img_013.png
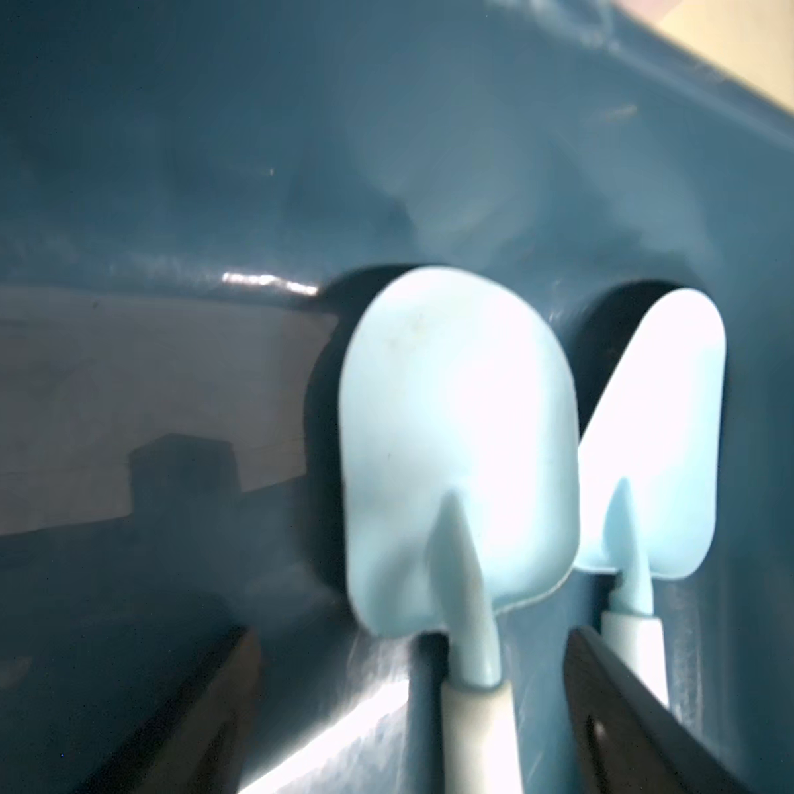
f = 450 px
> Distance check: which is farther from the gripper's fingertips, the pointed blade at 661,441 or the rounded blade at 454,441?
The pointed blade.
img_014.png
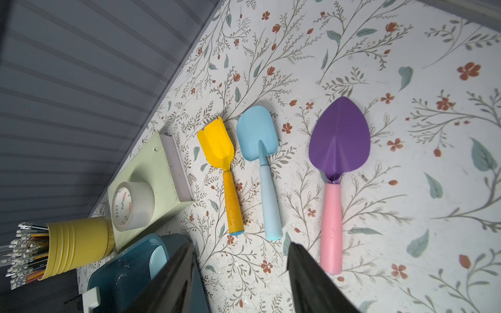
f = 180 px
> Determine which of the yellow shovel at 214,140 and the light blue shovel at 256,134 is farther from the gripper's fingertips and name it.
The yellow shovel.
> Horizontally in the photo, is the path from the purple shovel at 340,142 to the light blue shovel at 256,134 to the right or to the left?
Left.
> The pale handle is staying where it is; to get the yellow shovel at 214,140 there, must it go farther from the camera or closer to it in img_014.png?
Closer.
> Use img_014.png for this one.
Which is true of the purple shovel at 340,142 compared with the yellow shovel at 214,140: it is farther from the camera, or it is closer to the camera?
Closer.
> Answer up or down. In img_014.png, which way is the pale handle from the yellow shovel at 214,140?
Down.
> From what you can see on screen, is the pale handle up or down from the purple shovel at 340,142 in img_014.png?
Down.
